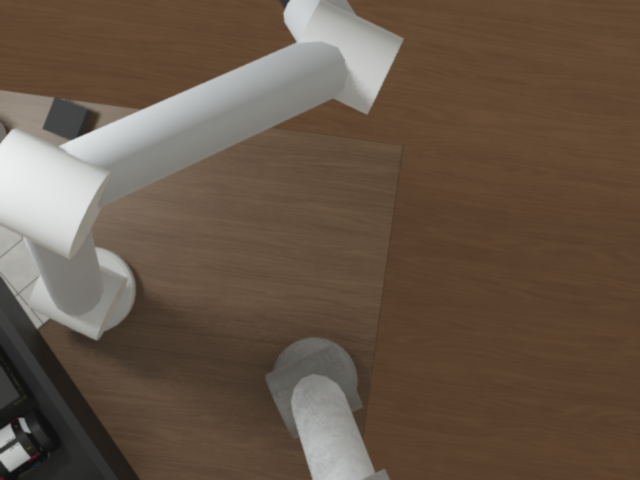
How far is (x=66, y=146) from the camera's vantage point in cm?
136.2

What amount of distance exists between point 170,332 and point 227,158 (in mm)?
223

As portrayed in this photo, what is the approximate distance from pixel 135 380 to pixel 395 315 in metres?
1.015

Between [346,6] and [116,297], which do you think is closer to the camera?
[346,6]

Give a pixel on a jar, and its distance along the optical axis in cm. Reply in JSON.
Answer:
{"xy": [26, 444], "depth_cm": 194.0}

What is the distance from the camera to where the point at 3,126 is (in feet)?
6.567

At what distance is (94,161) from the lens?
4.447 feet

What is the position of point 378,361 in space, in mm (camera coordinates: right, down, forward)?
(105, 218, 2955)

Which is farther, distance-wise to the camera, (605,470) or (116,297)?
(605,470)

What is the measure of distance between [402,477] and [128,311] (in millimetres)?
1097

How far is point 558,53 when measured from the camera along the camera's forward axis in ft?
9.691

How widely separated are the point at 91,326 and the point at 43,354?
0.123 m

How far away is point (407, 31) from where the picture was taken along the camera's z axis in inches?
116.29

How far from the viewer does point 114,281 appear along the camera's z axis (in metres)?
1.857

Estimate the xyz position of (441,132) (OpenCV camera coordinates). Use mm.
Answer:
(218, -193, 2954)

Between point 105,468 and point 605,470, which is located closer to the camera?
point 105,468

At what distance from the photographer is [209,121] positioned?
142.3 centimetres

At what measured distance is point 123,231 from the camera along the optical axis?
2.007 metres
